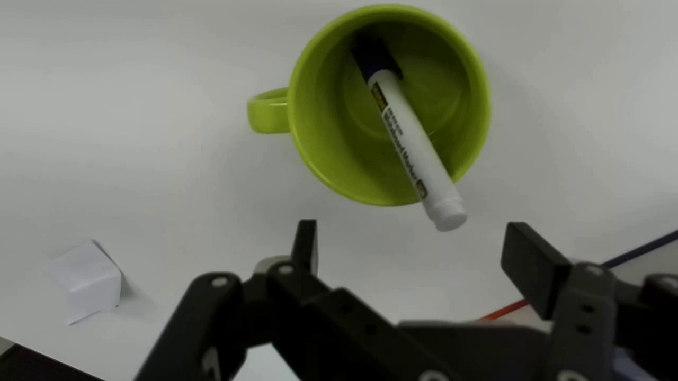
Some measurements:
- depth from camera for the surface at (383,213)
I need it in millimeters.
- 286mm
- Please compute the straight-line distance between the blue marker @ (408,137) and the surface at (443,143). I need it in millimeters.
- 60mm
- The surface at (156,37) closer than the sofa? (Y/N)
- I can't see the sofa here.
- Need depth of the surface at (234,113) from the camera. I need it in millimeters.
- 279mm
